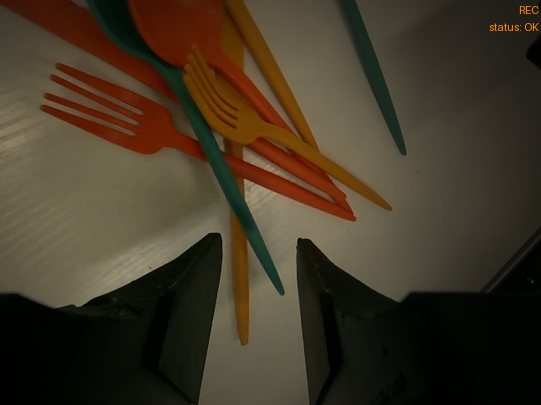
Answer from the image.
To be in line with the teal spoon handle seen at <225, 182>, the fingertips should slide 0.015 m to the left.
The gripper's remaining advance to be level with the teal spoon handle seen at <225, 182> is 0.024 m.
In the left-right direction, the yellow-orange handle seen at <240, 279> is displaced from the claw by 0.011 m to the left.
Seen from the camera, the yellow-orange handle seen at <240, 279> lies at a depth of 0.188 m.
